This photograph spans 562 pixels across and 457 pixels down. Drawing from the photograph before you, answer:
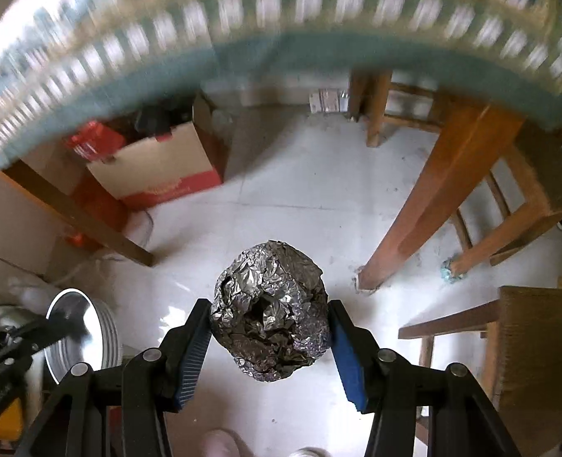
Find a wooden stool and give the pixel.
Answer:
[542, 342]

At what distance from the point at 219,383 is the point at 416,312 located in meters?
0.570

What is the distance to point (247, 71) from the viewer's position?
4.32 inches

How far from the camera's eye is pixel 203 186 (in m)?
0.817

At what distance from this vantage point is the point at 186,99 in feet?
1.961

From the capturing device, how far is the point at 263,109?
99.6cm

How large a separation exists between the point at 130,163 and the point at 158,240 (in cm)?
27.7

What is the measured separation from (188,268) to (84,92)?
66.6 centimetres

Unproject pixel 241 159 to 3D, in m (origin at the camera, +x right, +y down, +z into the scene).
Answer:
(-0.140, -0.245, 0.882)

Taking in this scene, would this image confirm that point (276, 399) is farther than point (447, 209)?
Yes

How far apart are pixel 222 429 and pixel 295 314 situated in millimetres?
675

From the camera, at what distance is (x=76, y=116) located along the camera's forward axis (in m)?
0.131

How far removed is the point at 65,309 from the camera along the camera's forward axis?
12.7 centimetres

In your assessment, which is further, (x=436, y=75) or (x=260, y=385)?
(x=260, y=385)

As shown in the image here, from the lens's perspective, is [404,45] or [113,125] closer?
[404,45]

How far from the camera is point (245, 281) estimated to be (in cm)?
9.9

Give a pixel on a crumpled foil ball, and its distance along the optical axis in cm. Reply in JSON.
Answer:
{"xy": [269, 317], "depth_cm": 9.7}

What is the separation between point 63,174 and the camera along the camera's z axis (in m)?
0.739

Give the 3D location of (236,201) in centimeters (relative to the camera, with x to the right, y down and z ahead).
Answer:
(-14.3, -8.6, 80.7)
